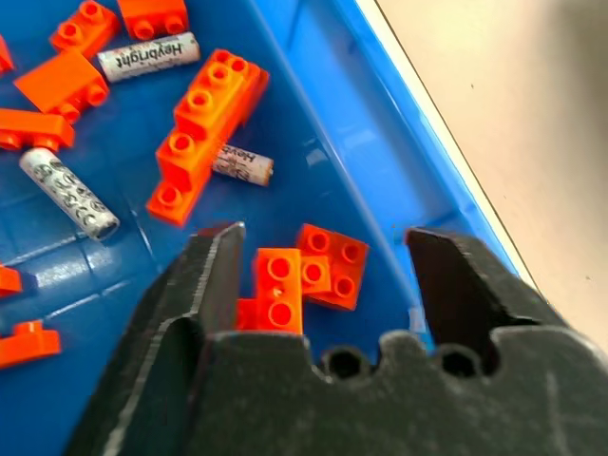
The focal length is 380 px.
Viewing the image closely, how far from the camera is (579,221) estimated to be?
22.1 cm

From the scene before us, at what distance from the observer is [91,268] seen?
16.2cm

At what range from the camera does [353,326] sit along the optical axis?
17.3cm

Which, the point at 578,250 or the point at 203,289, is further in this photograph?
the point at 578,250

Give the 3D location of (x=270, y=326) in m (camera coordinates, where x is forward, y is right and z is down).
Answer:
(0.139, -0.011, 0.037)

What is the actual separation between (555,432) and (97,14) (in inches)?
9.05

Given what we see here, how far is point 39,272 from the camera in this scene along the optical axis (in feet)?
0.516

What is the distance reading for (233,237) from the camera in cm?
10.6

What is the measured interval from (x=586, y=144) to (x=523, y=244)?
9.3 centimetres

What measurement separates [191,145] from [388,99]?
88 millimetres

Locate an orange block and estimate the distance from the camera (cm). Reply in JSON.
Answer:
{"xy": [205, 123], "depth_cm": 15.7}

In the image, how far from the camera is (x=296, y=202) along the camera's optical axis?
184mm

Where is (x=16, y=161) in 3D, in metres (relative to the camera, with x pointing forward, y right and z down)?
(0.169, -0.129, -0.030)

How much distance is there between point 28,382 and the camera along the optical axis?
143 millimetres

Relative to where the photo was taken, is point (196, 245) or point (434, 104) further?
point (434, 104)

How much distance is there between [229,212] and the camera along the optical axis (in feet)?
0.588

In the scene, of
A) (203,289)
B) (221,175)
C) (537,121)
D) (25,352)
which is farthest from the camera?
(537,121)

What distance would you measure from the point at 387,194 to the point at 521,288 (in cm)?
11.7
